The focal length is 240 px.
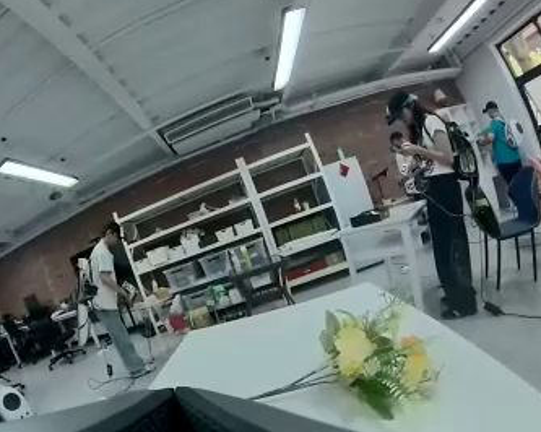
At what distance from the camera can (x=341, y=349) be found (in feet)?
1.002

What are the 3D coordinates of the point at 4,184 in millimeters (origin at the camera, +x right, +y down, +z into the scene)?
(-3342, -662, 2030)

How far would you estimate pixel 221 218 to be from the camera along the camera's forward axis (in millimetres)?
3739

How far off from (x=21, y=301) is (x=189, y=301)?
3886 mm

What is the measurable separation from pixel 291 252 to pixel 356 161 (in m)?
1.542

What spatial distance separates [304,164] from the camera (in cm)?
406.1

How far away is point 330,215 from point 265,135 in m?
1.595

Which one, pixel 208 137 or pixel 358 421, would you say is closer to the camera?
pixel 358 421

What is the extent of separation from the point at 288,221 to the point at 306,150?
1077 mm

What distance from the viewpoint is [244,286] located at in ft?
8.382

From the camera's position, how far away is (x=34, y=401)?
130.6 cm

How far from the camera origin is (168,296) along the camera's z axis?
2.321 metres

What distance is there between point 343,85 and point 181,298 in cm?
428.0

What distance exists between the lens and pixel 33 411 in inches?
44.92

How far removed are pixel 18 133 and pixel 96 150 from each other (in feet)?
3.927

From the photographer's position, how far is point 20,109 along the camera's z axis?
4.894 feet

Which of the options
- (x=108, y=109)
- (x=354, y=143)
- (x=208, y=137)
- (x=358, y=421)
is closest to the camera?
(x=358, y=421)

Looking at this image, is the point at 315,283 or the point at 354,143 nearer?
the point at 315,283

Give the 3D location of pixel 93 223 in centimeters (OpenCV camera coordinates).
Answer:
(-307.8, 0.5, 362.6)

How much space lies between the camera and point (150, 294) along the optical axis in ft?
10.862

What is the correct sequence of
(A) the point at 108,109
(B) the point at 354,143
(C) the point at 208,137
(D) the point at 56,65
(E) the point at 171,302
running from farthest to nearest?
(B) the point at 354,143
(C) the point at 208,137
(E) the point at 171,302
(A) the point at 108,109
(D) the point at 56,65

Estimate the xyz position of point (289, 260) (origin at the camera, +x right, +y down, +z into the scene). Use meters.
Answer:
(0.212, 0.457, 2.642)

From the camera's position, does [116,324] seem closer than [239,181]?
Yes
